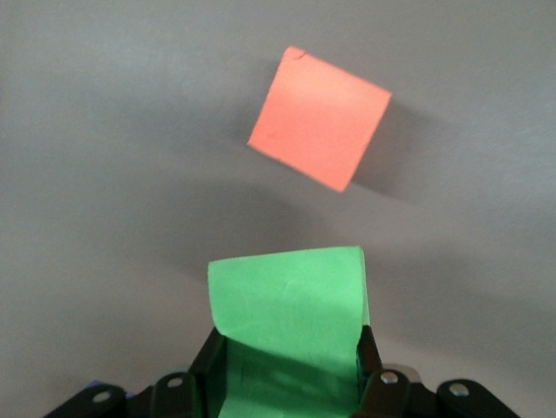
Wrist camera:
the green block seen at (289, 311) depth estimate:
14 cm
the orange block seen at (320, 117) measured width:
6 cm
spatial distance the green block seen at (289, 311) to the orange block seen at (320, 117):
11 cm
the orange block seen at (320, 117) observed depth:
21 cm
